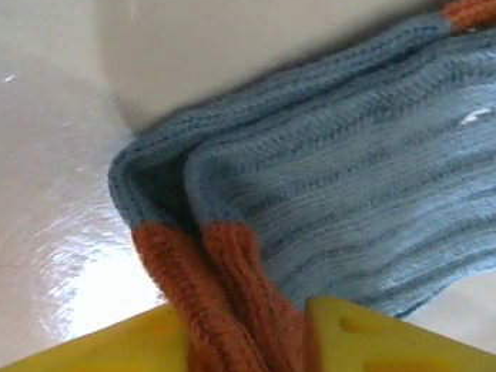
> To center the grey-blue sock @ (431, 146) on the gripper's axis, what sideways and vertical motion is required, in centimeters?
2.9 to the right, then 2.7 up
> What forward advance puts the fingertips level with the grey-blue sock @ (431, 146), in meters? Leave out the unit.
0.013
